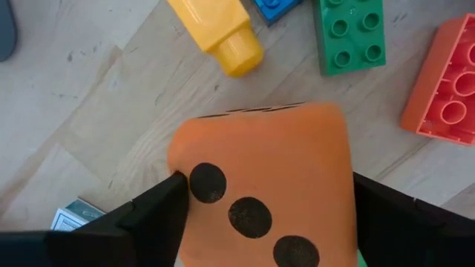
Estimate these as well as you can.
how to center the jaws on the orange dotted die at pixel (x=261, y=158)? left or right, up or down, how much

Shift 0.2 centimeters left and 2.0 centimeters up.

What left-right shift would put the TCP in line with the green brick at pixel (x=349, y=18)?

About 4.1 centimeters right.

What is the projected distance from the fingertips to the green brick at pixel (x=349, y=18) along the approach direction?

About 2.6 centimeters.

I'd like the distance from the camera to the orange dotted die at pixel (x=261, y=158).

The orange dotted die at pixel (x=261, y=158) sits about 8.3 centimeters away.

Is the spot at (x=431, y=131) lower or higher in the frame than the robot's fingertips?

The spot at (x=431, y=131) is higher in the frame.

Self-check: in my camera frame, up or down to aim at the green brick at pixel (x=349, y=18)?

Move the hand up.

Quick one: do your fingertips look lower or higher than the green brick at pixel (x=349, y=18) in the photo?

In the photo, the fingertips appear lower than the green brick at pixel (x=349, y=18).

